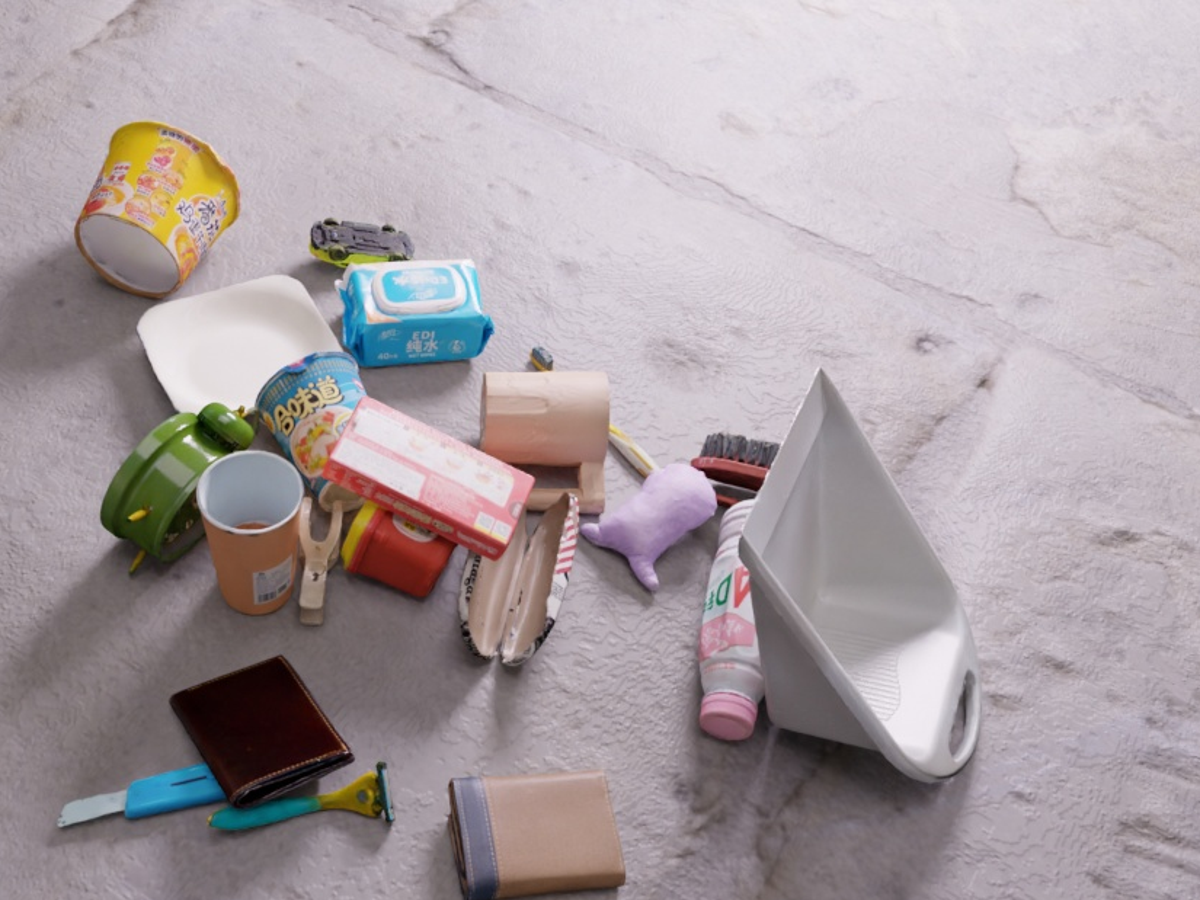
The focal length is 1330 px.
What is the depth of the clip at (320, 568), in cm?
107.8
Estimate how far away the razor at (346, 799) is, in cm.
94.2
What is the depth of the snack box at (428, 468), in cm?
103.4
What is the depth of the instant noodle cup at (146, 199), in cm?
124.6
